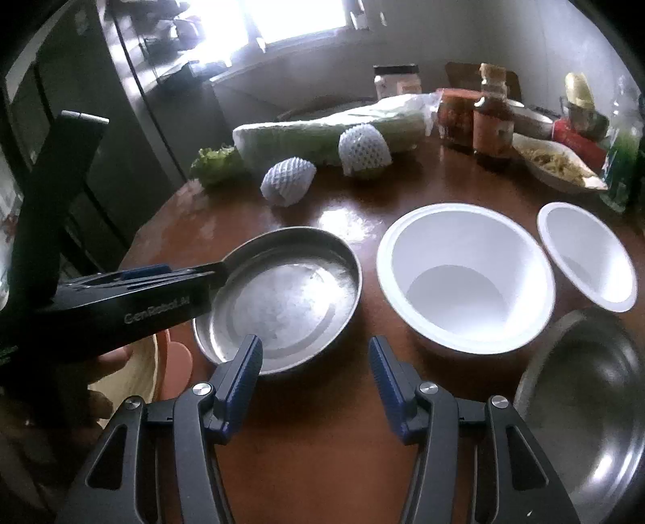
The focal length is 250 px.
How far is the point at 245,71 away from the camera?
3.003 ft

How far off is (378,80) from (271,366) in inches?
20.77

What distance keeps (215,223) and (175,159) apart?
2.185 ft

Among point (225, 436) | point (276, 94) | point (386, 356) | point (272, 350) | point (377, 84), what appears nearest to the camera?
point (225, 436)

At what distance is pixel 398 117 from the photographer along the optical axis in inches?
10.59

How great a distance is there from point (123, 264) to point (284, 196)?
30.7 cm

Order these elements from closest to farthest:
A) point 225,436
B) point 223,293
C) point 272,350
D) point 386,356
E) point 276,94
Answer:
point 225,436 → point 386,356 → point 272,350 → point 223,293 → point 276,94

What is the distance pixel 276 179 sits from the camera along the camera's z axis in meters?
0.26

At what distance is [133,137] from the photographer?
564 mm

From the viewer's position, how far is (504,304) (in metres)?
0.14

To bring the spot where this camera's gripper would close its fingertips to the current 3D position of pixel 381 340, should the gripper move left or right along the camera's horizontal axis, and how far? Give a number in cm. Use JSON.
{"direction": "right", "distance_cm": 2.7}

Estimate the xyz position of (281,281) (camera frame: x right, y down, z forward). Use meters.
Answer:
(-0.031, 0.005, 0.214)

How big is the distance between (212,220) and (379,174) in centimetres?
23.4

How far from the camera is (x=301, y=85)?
99.0 centimetres

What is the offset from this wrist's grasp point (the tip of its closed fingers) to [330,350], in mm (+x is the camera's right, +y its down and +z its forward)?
(7, 14, 33)

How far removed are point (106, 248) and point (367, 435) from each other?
57.77 inches

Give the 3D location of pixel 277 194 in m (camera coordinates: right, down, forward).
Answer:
(-0.046, -0.092, 0.270)

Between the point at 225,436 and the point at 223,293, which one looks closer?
the point at 225,436

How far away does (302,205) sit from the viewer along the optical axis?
29.0 cm

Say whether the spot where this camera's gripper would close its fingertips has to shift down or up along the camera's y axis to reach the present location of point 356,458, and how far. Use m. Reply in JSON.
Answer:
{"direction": "down", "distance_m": 0.067}

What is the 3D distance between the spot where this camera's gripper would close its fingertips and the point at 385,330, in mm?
56

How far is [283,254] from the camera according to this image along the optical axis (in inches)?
9.04

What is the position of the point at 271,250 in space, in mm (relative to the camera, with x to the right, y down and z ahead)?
(-45, -24, 232)

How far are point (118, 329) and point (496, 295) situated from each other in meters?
0.22

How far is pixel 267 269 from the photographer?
22.7 cm

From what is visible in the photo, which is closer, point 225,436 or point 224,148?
point 225,436

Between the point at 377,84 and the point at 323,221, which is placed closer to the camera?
the point at 323,221
